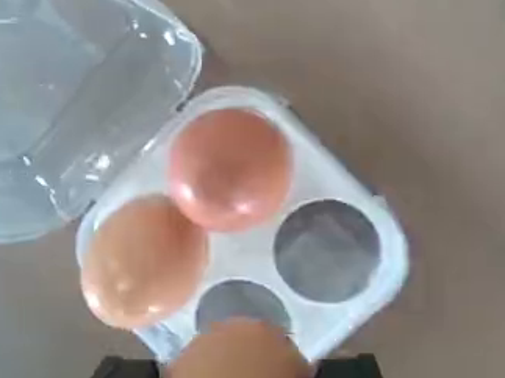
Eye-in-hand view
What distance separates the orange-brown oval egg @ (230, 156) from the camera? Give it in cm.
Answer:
Close to 19.6 cm.
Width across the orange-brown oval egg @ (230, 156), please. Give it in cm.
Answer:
I'd put it at 4.2 cm.
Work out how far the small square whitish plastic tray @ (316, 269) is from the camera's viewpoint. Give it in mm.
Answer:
Somewhere near 252 mm.
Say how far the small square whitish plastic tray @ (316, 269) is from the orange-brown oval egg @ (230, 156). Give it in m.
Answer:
That's roughly 0.078 m.
